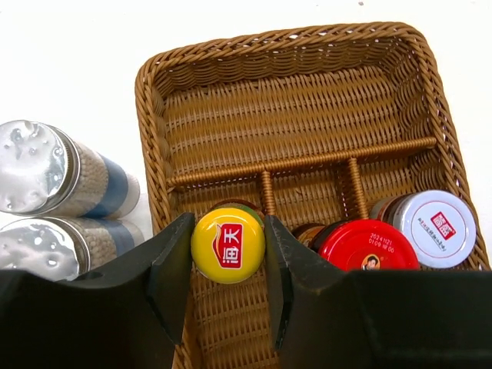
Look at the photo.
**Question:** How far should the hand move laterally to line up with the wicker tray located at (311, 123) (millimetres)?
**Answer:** 84 right

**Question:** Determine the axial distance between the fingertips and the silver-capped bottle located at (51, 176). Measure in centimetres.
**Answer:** 3.4

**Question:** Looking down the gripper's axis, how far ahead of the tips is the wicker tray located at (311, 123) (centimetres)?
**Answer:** 18.9

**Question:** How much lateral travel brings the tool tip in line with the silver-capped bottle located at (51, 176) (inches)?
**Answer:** 4.2 left

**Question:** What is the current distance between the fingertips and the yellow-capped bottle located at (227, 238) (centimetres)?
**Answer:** 2.1

